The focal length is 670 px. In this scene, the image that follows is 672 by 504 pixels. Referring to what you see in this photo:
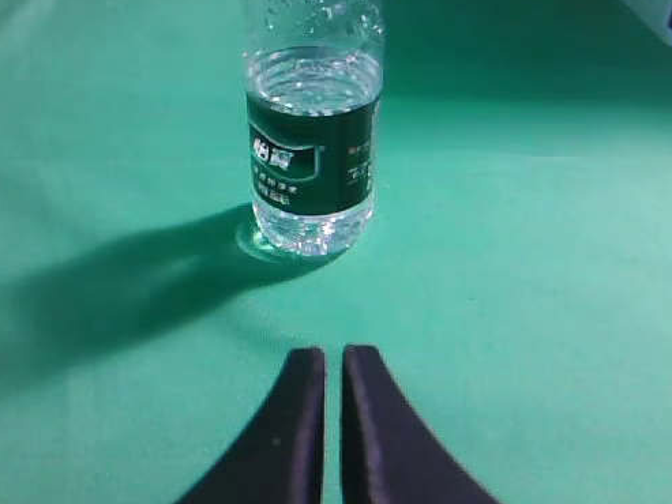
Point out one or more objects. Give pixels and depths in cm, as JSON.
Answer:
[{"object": "dark green label", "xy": [314, 162], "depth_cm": 28.2}]

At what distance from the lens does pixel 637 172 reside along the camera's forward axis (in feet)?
1.291

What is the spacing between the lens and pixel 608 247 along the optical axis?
344 mm

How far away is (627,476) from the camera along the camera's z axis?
252mm

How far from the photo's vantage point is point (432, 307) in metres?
0.310

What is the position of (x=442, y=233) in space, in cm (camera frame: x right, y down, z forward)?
(5.5, -1.0, 34.9)

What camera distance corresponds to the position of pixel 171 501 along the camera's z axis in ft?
0.783

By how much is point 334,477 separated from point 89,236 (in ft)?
0.863

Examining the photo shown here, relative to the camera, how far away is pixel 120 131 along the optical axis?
1.355 feet

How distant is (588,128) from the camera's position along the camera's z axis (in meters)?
0.428

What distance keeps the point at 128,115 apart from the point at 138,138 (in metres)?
0.030

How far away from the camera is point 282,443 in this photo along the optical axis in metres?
0.086

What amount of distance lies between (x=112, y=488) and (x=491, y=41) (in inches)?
16.78

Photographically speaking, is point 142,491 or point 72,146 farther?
point 72,146

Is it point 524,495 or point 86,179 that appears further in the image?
point 86,179

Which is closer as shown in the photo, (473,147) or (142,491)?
(142,491)

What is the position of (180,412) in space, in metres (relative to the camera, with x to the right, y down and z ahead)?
(-0.061, 0.062, 0.265)

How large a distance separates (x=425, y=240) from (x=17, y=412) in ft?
0.656
